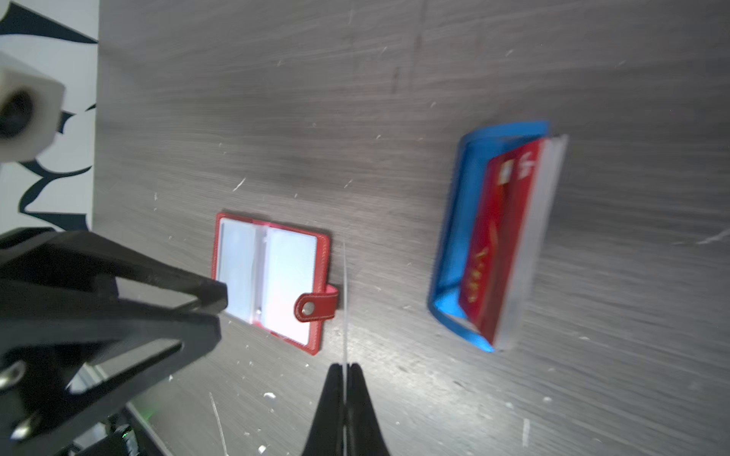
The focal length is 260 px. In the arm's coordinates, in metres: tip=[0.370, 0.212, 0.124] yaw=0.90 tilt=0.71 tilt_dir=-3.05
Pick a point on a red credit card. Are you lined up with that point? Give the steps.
Red credit card: at (497, 236)
Going straight down, the gripper lands at: (431, 307)
Error right in the picture ≈ 0.045 m
Error up in the picture ≈ 0.048 m
Picture right, in the arm's axes = (cos(yaw), sin(yaw)) = (cos(0.90), sin(0.90)) = (0.622, 0.783)
Picture up, in the arm's axes = (-sin(yaw), cos(yaw)) = (-0.783, 0.622)
Move = error right · picture right + error up · picture up = 0.045 · (0.622, 0.783) + 0.048 · (-0.783, 0.622) = (-0.010, 0.065) m
Target = tip + move = (0.370, 0.212) + (-0.010, 0.065) = (0.360, 0.277) m
Distance to move = √((-0.010)² + 0.065²) = 0.066 m
Lined up (within 0.02 m)? 0.066 ≥ 0.02, so no
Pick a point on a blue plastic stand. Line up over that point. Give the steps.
Blue plastic stand: at (455, 236)
Going straight down, the gripper lands at: (431, 307)
Error right in the picture ≈ 0.020 m
Error up in the picture ≈ 0.049 m
Picture right, in the arm's axes = (cos(yaw), sin(yaw)) = (cos(0.90), sin(0.90)) = (0.622, 0.783)
Picture up, in the arm's axes = (-sin(yaw), cos(yaw)) = (-0.783, 0.622)
Move = error right · picture right + error up · picture up = 0.020 · (0.622, 0.783) + 0.049 · (-0.783, 0.622) = (-0.026, 0.046) m
Target = tip + move = (0.370, 0.212) + (-0.026, 0.046) = (0.344, 0.258) m
Distance to move = √((-0.026)² + 0.046²) = 0.053 m
Already lined up (within 0.02 m)? 0.053 ≥ 0.02, so no
